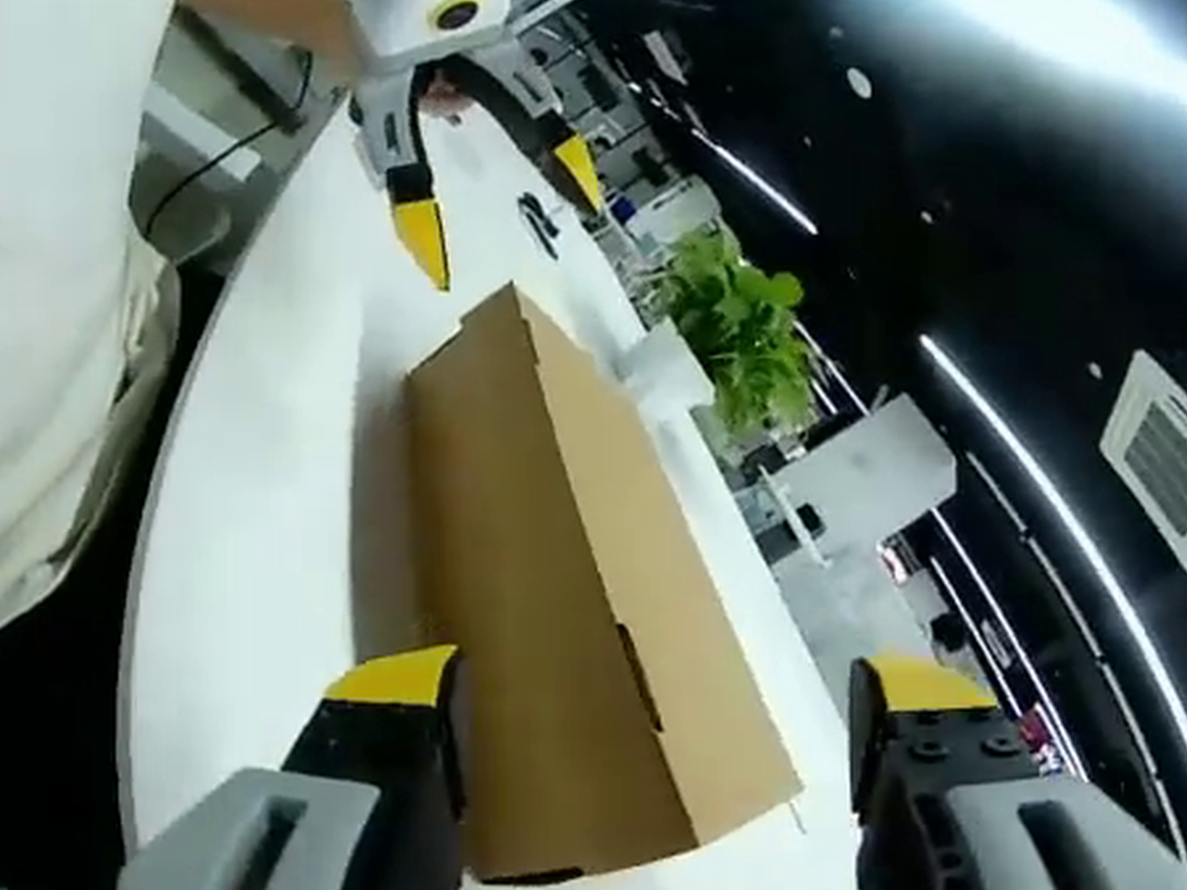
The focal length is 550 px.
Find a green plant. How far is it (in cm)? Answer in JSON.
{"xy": [730, 309], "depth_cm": 82.6}
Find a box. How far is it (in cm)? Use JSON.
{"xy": [625, 738], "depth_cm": 15.6}
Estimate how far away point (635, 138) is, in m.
5.096
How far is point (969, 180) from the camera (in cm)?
245.0
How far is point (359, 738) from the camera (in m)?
0.069
